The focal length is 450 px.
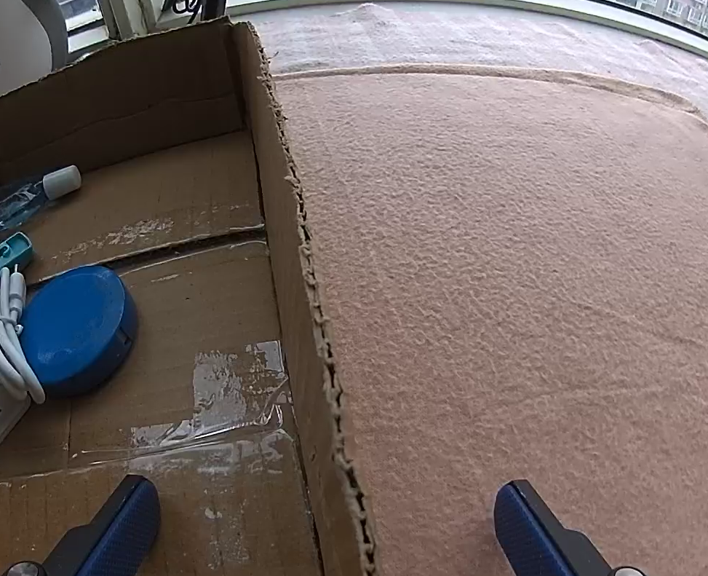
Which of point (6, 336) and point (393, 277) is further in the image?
point (393, 277)

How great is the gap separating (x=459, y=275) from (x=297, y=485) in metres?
0.095

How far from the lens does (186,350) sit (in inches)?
5.50

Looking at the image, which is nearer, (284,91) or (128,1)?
(284,91)

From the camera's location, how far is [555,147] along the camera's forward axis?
22.2 cm

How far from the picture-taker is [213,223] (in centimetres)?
17.4

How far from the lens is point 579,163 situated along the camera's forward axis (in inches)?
8.43

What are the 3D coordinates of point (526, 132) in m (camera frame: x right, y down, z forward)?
(0.096, -0.089, 0.229)

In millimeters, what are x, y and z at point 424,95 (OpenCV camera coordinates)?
(43, -116, 251)

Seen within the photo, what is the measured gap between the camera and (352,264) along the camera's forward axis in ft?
0.548

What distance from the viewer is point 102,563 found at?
6.7 cm

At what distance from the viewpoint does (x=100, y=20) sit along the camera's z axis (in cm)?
36.8

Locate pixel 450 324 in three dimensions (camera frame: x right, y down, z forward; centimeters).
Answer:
(3.3, 1.2, 15.1)

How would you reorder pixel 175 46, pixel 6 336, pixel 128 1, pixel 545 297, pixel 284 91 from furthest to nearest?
pixel 128 1
pixel 284 91
pixel 175 46
pixel 545 297
pixel 6 336

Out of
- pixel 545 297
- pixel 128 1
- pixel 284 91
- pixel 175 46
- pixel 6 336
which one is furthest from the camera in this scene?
pixel 128 1

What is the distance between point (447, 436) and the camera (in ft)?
0.415

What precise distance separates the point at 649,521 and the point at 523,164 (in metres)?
0.169

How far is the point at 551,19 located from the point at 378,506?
0.501 meters

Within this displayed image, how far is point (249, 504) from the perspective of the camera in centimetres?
10.8

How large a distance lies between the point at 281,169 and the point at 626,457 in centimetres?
13.5

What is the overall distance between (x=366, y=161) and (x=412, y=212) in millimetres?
41

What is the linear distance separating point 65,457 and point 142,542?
4.8 centimetres

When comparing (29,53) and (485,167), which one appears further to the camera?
(29,53)
